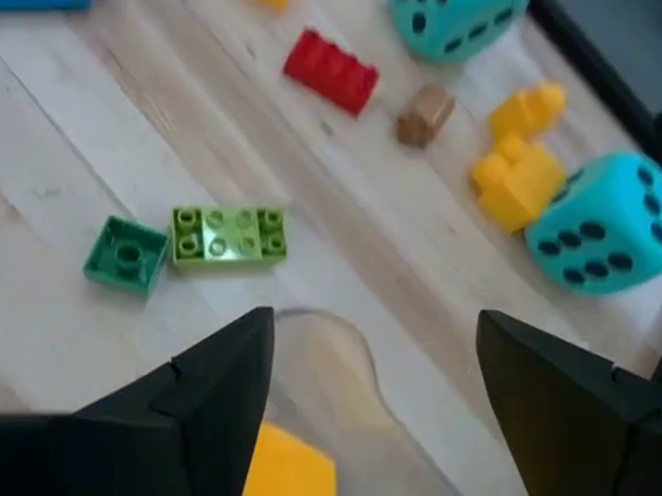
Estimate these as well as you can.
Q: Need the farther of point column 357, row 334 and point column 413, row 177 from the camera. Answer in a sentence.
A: Of the two, point column 357, row 334 and point column 413, row 177, the farther is point column 413, row 177.
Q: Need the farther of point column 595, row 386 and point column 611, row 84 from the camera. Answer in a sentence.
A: Of the two, point column 595, row 386 and point column 611, row 84, the farther is point column 611, row 84.
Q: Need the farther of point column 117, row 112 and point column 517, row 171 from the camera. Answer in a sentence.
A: Of the two, point column 117, row 112 and point column 517, row 171, the farther is point column 517, row 171.
